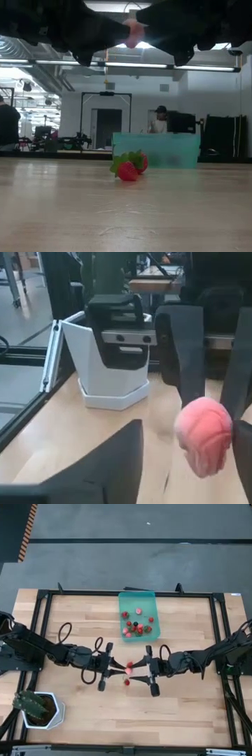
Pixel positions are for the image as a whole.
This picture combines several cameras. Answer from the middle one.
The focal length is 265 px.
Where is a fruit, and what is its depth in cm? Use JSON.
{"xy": [204, 435], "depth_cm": 10.5}
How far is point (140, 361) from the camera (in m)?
0.216
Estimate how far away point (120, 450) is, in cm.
8.0
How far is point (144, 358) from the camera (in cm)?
21.6
